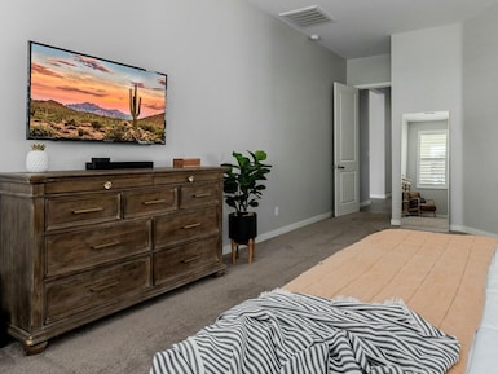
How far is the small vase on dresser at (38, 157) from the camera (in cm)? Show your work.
Edge pixels: (37, 143), (37, 172)
Actual size ~ 18.5 cm
Size in the image = 172 - 143 = 29 px
Focal length ~ 350 px
Distance from the camera = focal length * actual size / size in the image = 350 * 18.5 / 29 = 223.3 cm
